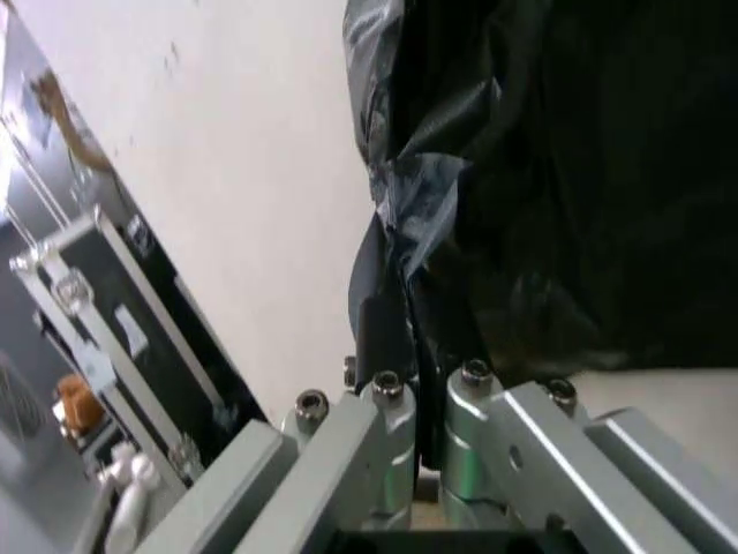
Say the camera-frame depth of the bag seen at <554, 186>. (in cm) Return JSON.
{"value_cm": 27.8}
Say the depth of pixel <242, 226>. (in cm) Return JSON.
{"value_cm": 61.1}
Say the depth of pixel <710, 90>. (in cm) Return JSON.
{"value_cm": 23.2}
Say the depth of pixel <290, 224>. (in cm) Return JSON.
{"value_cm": 54.8}
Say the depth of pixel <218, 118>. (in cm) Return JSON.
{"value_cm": 53.3}
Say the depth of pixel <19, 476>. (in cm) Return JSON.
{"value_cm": 132.0}
